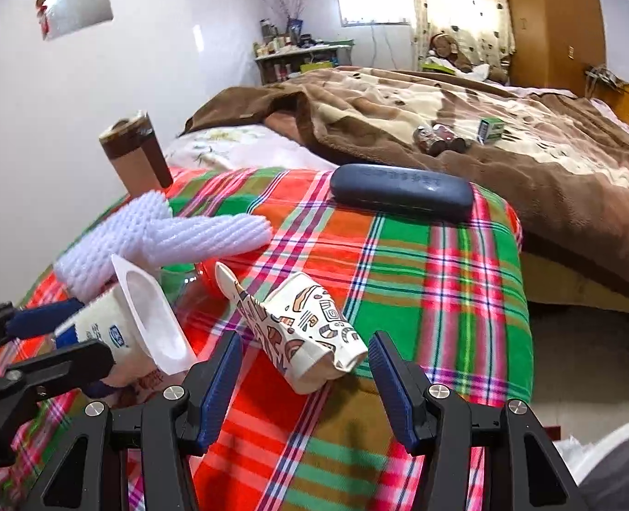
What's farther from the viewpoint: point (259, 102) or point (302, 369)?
Point (259, 102)
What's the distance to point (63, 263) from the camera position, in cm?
12.5 cm
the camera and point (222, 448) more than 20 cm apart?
No
